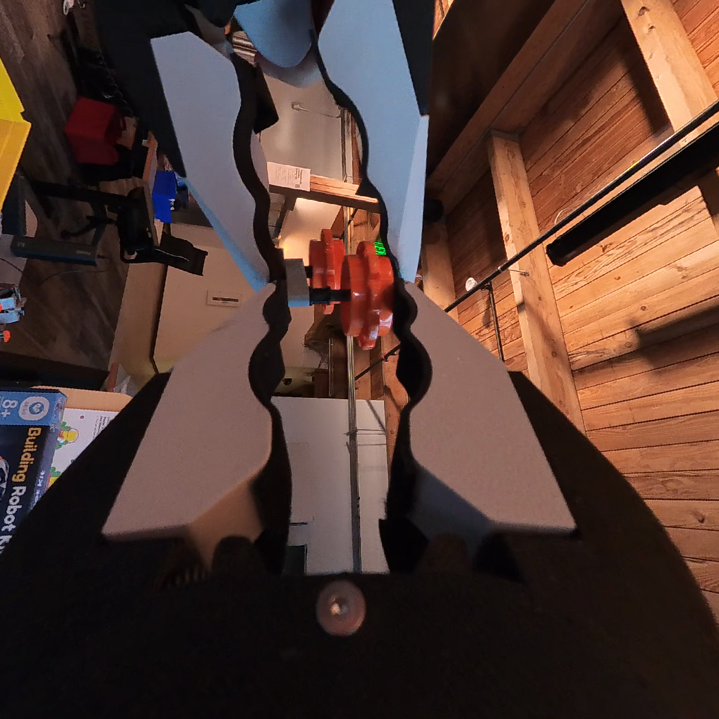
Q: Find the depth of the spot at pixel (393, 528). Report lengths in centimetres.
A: 465
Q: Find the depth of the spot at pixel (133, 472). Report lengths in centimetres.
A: 7
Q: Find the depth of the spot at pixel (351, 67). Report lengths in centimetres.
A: 12
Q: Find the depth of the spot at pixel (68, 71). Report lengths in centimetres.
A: 266
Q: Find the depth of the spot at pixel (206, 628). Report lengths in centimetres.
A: 5
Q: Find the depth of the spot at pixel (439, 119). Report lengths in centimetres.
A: 317
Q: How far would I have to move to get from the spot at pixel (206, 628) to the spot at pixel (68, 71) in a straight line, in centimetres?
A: 391
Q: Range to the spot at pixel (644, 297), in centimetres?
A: 236
